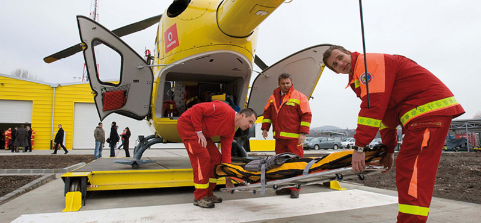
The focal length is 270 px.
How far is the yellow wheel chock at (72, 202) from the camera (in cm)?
307.8
